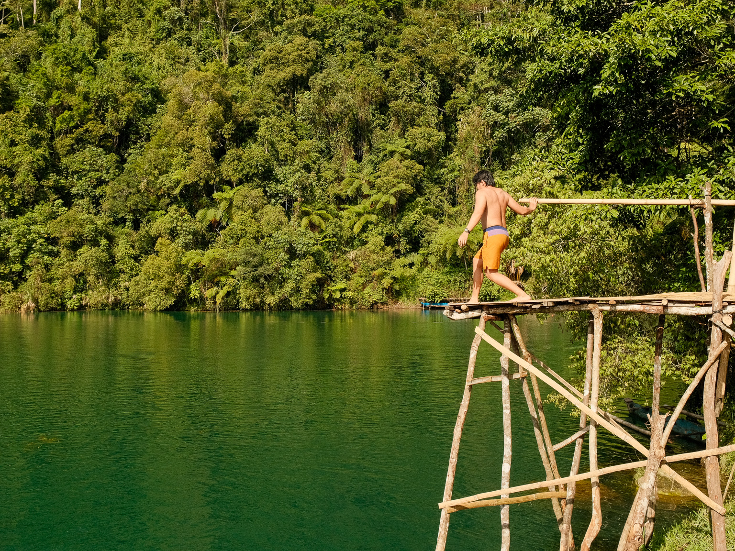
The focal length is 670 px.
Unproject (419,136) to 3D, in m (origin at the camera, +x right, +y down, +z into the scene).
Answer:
(4.25, -11.41, 54.99)

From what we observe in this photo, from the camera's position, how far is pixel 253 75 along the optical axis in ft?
211

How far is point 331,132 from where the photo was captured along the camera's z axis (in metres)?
58.7

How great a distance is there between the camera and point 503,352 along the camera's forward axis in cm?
783

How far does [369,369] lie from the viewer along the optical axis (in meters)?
25.2

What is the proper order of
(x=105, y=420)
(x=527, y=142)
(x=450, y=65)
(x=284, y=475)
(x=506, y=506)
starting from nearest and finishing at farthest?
1. (x=506, y=506)
2. (x=284, y=475)
3. (x=105, y=420)
4. (x=527, y=142)
5. (x=450, y=65)

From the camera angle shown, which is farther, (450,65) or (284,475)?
(450,65)

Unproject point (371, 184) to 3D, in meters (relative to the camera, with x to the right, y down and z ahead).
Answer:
(0.33, -7.53, 55.55)

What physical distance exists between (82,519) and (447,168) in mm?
47581

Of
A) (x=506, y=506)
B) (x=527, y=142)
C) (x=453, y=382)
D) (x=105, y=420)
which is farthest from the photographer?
(x=527, y=142)

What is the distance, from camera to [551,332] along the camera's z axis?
118ft

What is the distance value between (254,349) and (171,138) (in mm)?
30802

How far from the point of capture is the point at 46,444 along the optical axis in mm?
15636

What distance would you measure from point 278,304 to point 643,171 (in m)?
41.1

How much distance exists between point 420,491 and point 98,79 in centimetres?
5728

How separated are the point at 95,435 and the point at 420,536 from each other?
30.7 ft

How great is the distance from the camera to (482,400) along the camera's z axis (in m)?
20.6

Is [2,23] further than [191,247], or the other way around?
[2,23]

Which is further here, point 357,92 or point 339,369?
point 357,92

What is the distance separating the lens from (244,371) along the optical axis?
81.3 feet

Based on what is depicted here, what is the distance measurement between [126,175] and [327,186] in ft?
54.3

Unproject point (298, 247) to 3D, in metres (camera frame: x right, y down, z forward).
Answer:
(-5.06, -2.03, 49.08)

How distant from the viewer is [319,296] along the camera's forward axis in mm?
51490
